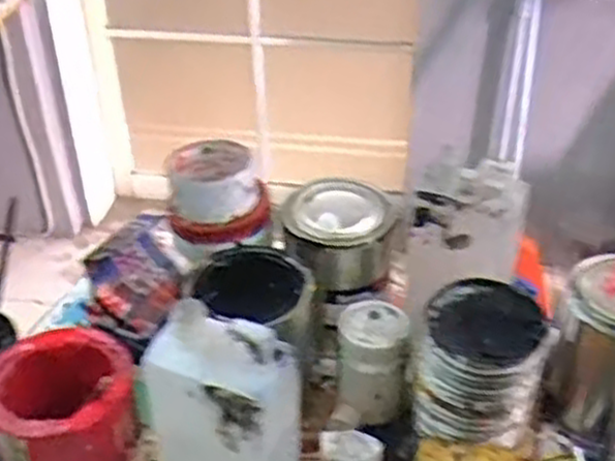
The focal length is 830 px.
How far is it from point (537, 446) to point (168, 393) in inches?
14.58

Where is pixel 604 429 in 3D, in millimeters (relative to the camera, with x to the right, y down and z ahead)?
(280, 188, 771)

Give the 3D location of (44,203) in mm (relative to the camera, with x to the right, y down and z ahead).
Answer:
(-755, -79, 2414)

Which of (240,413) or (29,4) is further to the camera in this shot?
(29,4)

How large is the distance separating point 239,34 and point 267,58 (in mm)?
100

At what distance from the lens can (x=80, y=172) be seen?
2.466m

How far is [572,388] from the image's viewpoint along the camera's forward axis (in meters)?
0.770

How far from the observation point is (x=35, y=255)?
7.889 ft

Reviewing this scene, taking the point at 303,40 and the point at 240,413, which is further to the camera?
the point at 303,40

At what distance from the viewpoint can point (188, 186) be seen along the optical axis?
77.1 cm

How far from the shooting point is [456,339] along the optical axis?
2.186 feet

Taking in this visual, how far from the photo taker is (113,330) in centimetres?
70.1

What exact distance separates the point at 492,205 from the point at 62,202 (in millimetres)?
1944

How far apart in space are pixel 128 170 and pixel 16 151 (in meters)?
0.378

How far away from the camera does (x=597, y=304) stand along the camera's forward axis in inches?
27.92

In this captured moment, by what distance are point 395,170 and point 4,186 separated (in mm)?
1089

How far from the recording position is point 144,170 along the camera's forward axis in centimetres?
256.3

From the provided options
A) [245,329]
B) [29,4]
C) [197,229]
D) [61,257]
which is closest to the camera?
[245,329]

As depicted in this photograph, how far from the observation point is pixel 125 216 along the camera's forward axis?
2601 millimetres

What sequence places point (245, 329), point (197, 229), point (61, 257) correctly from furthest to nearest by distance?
1. point (61, 257)
2. point (197, 229)
3. point (245, 329)

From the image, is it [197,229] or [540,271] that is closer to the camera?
[197,229]

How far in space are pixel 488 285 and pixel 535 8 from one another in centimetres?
128.7

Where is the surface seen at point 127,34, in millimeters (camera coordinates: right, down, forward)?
(-509, -555, 2366)
